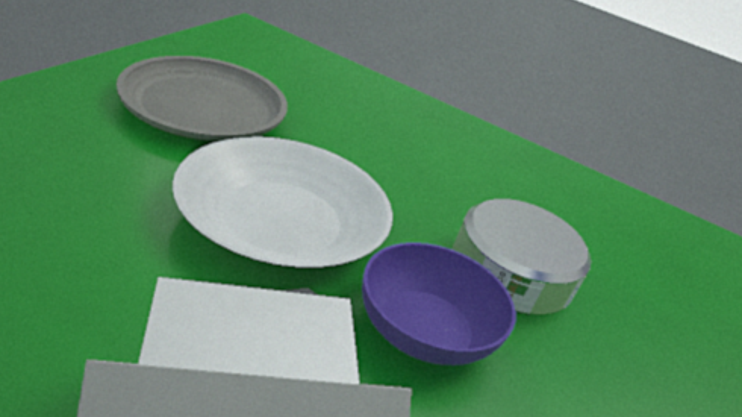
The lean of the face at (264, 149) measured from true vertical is 57°.
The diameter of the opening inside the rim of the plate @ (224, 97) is 12.2 cm.
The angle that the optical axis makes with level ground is 33°.
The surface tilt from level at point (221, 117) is 0°.
